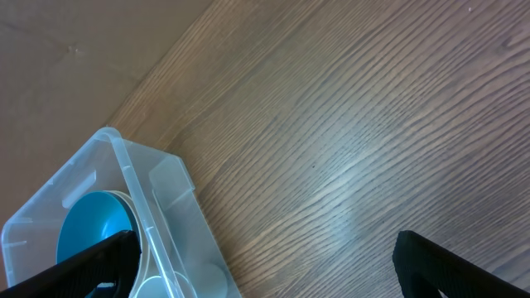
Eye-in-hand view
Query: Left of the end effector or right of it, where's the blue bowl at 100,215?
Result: Left
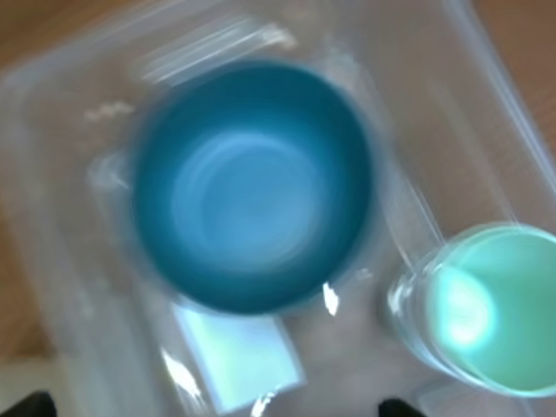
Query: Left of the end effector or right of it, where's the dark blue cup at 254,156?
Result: Right
